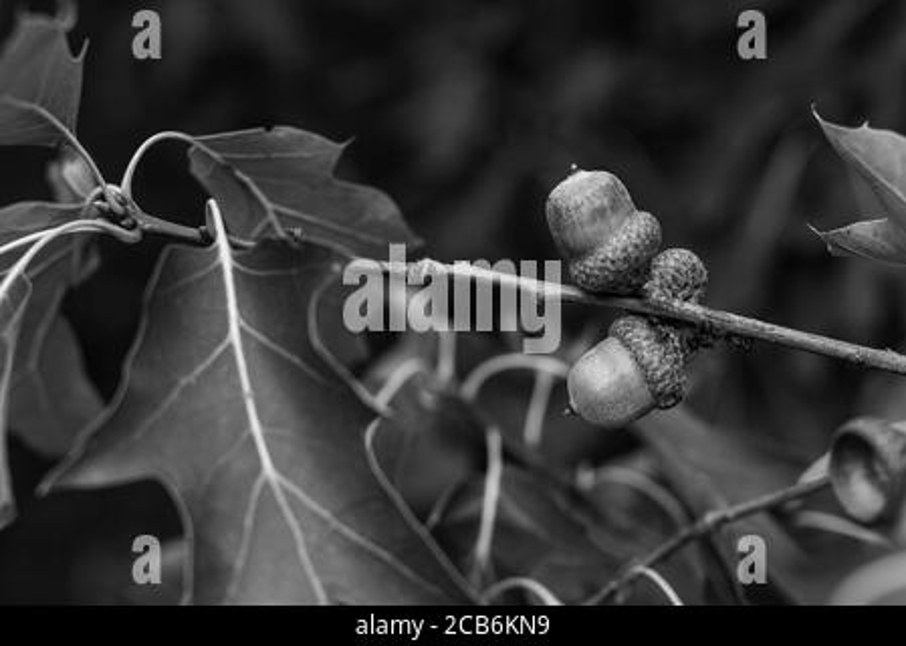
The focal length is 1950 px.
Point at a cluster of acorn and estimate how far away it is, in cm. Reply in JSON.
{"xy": [624, 269], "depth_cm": 31.4}
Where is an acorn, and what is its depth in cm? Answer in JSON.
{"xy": [602, 233], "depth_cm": 31.4}
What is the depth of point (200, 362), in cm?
33.8
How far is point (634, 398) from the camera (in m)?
0.317
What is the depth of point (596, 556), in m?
0.379
